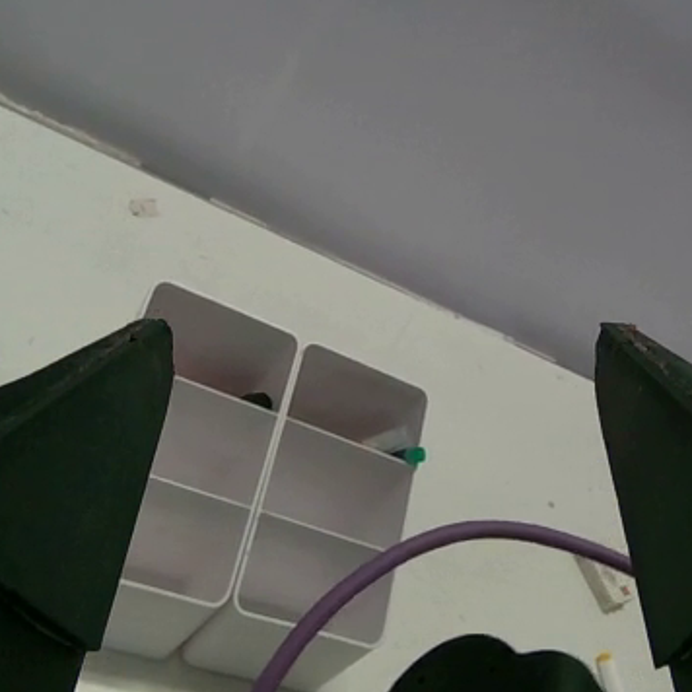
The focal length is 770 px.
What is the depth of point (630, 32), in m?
0.709
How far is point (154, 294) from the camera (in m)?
0.441
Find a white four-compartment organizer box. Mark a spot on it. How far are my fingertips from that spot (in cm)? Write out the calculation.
Where the fingertips would meet: at (379, 338), depth ~ 14.9 cm
White four-compartment organizer box: at (247, 473), depth ~ 44.4 cm
Forward = object depth - fingertip depth = 44.4 - 14.9 = 29.5 cm
Right of the fingertips ~ -8.7 cm
Down from the fingertips ~ 11.2 cm
Total distance = sqrt(forward**2 + right**2 + down**2) = sqrt(29.5**2 + (-8.7)**2 + 11.2**2) = 32.7 cm
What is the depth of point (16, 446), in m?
0.092
